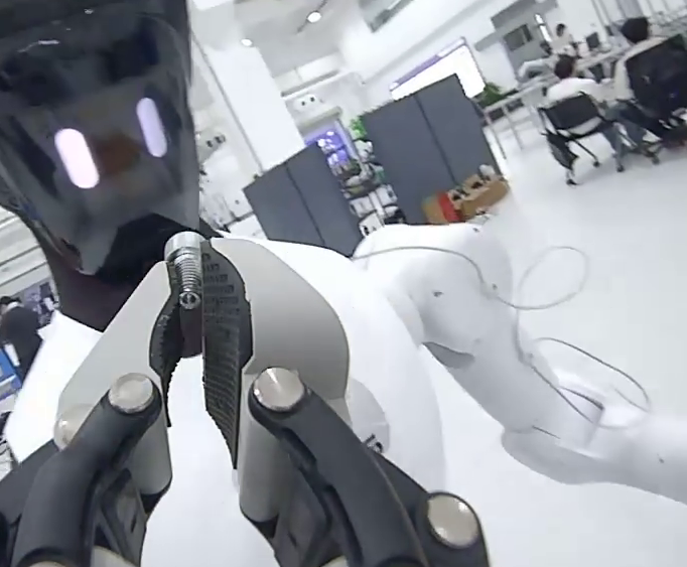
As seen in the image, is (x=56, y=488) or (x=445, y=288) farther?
(x=445, y=288)

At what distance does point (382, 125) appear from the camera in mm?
4165

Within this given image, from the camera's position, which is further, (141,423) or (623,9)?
(623,9)

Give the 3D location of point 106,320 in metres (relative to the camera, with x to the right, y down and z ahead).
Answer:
(-0.178, 0.029, 0.330)

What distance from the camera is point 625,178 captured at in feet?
13.670

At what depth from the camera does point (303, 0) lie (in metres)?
6.597

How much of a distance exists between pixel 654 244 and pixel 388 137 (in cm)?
203.8

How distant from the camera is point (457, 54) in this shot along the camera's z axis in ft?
24.243

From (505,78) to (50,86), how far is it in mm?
7863

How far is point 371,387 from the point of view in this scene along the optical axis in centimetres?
31.7

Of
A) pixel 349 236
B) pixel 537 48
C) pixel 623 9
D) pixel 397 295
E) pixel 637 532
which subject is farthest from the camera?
pixel 537 48

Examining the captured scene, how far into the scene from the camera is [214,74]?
530.3 centimetres

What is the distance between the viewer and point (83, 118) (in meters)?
0.256

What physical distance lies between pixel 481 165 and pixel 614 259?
62.08 inches

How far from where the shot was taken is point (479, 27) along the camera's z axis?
24.368ft

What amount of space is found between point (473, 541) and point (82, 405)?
6.7 centimetres

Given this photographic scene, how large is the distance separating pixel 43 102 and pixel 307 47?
744.9cm

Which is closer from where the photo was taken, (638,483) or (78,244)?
(78,244)

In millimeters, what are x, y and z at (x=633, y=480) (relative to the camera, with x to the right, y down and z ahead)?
(281, 196, 535)

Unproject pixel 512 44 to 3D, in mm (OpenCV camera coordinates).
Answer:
(2327, -3392, 7325)

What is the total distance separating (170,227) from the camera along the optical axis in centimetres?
33.9

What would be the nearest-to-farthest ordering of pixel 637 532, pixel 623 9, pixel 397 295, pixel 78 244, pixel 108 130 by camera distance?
pixel 108 130 < pixel 78 244 < pixel 397 295 < pixel 637 532 < pixel 623 9

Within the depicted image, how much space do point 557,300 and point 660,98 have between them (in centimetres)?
155.0
